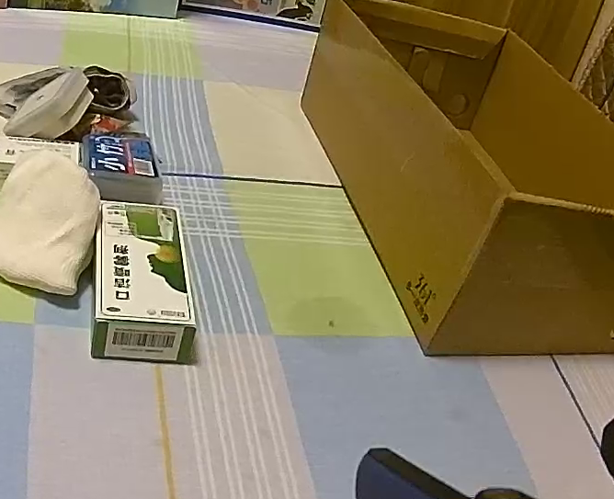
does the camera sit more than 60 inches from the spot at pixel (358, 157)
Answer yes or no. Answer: no
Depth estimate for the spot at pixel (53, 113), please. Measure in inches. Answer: 18.6 inches
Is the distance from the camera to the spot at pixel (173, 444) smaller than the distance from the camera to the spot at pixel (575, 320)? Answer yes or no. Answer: yes
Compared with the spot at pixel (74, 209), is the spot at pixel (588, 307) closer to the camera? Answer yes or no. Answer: no
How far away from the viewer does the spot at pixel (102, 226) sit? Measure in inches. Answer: 16.3 inches
